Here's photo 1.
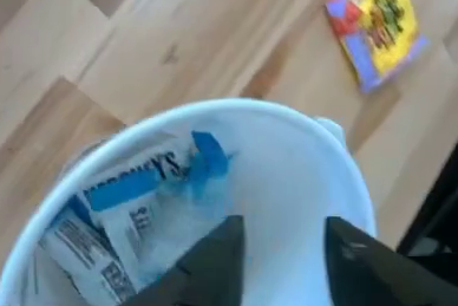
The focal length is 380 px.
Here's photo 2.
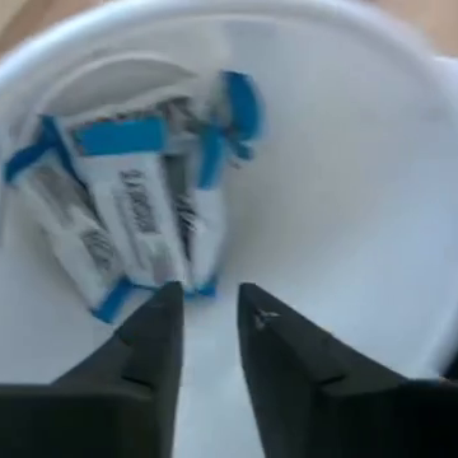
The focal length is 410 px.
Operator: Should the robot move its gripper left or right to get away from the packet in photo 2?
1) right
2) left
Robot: 1
